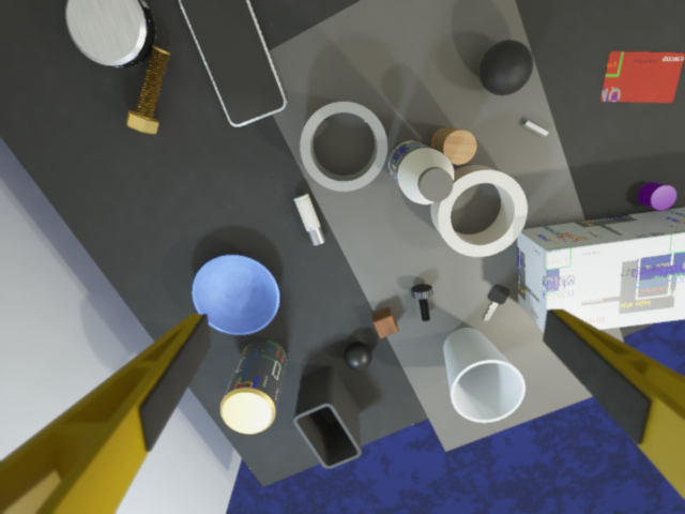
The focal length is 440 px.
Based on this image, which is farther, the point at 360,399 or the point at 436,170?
the point at 360,399

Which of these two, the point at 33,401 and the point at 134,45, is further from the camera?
the point at 33,401

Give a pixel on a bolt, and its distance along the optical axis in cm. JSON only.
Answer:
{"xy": [423, 302], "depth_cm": 58.3}

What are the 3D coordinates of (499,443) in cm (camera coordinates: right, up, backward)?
(54.5, -64.9, -151.6)

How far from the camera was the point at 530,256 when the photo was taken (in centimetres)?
53.7

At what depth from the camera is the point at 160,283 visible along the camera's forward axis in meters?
0.598

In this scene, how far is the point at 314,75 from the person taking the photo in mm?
511

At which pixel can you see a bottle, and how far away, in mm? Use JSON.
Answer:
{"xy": [422, 172], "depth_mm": 396}

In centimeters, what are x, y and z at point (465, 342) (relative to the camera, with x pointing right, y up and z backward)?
(16.1, -11.2, -57.4)

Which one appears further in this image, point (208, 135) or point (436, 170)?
point (208, 135)

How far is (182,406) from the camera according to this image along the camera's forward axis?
0.744 m

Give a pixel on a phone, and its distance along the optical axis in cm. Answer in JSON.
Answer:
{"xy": [236, 58], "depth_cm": 49.8}

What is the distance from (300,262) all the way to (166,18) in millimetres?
325

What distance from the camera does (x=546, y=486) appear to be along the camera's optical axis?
5.175 ft

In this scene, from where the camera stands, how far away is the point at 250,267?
58.1 cm

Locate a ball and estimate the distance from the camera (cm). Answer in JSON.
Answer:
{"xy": [505, 67], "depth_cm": 45.7}

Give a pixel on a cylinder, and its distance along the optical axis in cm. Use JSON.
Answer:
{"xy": [455, 145], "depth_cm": 47.0}

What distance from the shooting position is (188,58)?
1.661 feet

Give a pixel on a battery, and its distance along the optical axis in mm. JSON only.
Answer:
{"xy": [309, 218], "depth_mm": 549}

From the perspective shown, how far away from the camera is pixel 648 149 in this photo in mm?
537

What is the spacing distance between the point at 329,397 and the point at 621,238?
1.302 feet

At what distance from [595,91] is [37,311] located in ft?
2.444

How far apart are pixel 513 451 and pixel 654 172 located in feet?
4.174
